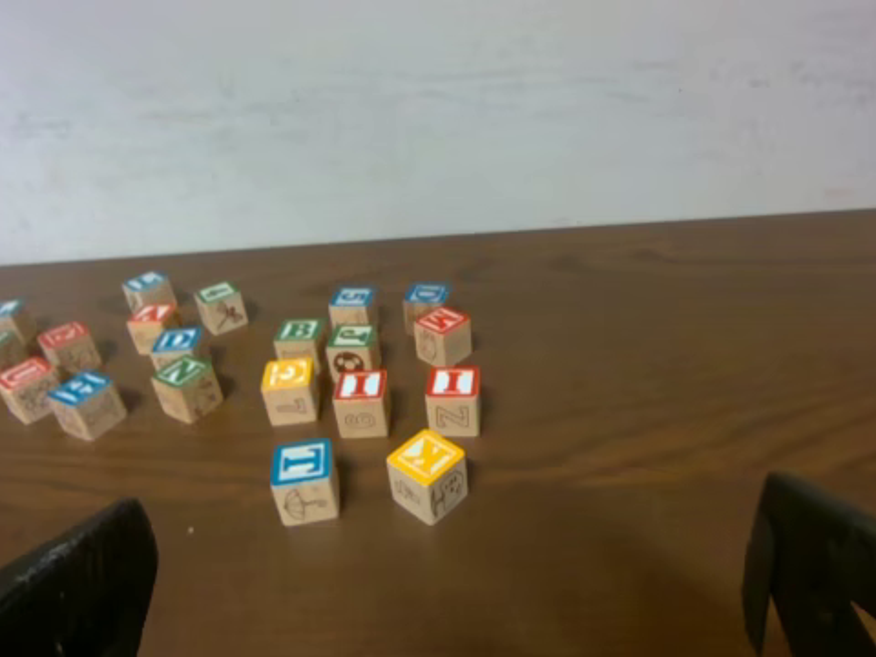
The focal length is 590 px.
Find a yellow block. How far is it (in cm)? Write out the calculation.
Pixel: (427, 455)
Edge pixels: (406, 472), (448, 440)
Apparent size = sqrt((448 - 406)^2 + (472 - 440)^2) = 53 px
Real size ≈ 2.8 cm
Depth = focal length * real size / apparent size = 590 * 2.8 / 53 = 31.2 cm
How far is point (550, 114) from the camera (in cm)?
56.4
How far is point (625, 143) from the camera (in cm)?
57.8
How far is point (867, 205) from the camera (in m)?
0.610
